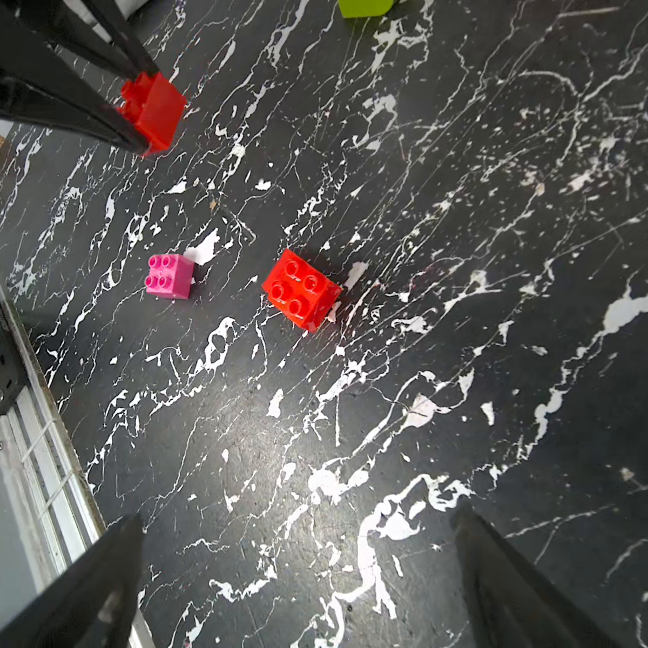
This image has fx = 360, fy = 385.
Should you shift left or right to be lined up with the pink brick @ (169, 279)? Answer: left
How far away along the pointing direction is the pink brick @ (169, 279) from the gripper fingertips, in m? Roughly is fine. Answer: 0.22 metres
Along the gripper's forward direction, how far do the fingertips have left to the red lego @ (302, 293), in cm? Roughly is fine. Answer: 14 centimetres
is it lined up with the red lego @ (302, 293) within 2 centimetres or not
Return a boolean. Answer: true
